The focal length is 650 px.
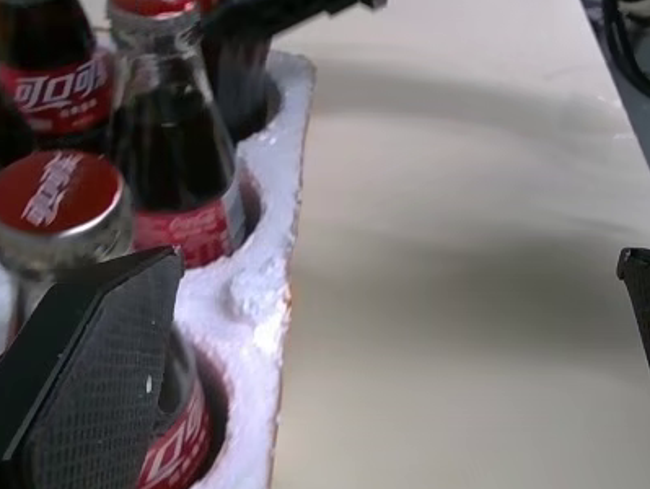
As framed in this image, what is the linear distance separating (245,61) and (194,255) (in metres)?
0.09

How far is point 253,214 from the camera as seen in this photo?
25.9cm

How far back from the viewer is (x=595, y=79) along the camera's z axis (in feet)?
1.73

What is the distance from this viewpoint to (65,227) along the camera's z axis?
125 millimetres

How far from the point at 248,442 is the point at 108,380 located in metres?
0.12

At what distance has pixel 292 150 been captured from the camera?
10.65 inches

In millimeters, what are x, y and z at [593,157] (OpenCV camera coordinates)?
(190, -62, 445)

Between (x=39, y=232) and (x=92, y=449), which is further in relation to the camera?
(x=39, y=232)

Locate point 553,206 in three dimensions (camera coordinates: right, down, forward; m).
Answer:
(0.145, -0.024, 0.402)

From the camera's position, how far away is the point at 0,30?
266 millimetres

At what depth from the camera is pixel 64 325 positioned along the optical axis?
0.231 feet

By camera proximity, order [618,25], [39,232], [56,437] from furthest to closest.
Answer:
[618,25] > [39,232] > [56,437]

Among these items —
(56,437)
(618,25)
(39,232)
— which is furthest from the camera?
(618,25)

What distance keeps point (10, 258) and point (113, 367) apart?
0.213ft

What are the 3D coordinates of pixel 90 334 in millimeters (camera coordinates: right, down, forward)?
(-25, 10, 70)

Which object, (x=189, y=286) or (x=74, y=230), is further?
(x=189, y=286)

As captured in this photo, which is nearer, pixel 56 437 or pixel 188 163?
pixel 56 437

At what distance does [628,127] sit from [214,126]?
375mm

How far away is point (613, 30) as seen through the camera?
377 mm

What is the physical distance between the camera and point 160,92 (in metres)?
0.20

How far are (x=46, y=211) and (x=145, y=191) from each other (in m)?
0.09

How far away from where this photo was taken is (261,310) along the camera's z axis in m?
0.21
